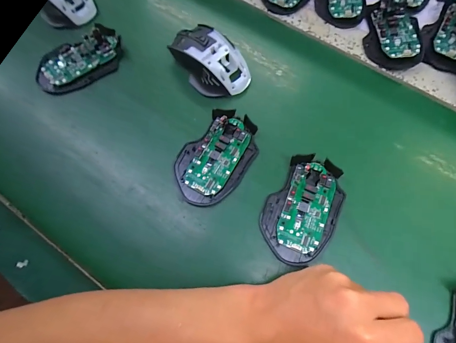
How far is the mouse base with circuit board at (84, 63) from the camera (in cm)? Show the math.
Edges: (40, 87), (120, 36)
True size ≈ 12.6 cm
Apparent size = √((120 − 40)² + (87 − 36)²) = 95 px
Focal length ≈ 270 px
Depth = focal length × true size ÷ apparent size = 270 × 12.6 ÷ 95 = 35.8 cm
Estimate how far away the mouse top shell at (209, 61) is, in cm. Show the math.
Edges: (192, 28), (235, 95)
True size ≈ 10.1 cm
Apparent size = √((235 − 192)² + (95 − 28)²) = 80 px
Depth = focal length × true size ÷ apparent size = 270 × 10.1 ÷ 80 = 34.1 cm
